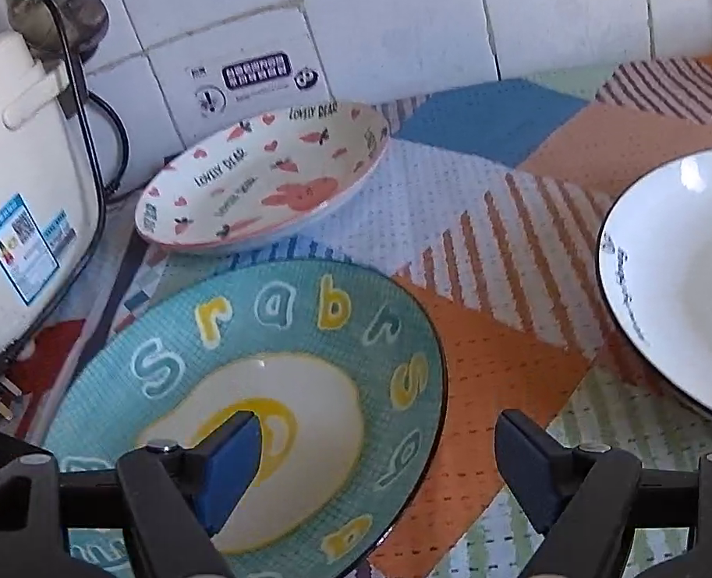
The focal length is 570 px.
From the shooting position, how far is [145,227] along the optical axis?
404 millimetres

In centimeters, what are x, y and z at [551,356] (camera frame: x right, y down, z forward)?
(8.8, 3.0, 25.2)

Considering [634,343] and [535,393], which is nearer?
[634,343]

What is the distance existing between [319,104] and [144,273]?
0.21 meters

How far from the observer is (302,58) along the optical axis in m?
0.49

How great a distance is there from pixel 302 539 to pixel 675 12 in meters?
0.52

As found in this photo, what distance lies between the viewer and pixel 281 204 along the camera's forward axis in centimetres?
42.0

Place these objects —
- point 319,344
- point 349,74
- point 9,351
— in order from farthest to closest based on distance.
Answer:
point 349,74 → point 9,351 → point 319,344

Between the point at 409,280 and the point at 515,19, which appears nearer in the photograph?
the point at 409,280

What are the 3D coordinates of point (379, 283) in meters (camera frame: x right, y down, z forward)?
(0.011, -0.003, 0.278)

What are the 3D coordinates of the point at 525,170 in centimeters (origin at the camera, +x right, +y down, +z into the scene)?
(11.4, -8.0, 37.6)

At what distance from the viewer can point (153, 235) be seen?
394 mm

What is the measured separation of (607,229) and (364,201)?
18.8 cm

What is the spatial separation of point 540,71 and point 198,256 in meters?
0.34

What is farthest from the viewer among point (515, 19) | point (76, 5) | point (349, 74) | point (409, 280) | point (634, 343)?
point (349, 74)

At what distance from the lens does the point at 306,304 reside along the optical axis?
0.999ft

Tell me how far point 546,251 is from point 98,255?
36.3 centimetres

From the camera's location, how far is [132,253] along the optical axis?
1.443 ft

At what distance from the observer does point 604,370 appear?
0.777ft

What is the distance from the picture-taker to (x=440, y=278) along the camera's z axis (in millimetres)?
317

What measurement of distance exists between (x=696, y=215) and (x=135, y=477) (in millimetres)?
291

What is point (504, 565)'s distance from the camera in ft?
0.61

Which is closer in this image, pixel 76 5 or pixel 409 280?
pixel 409 280
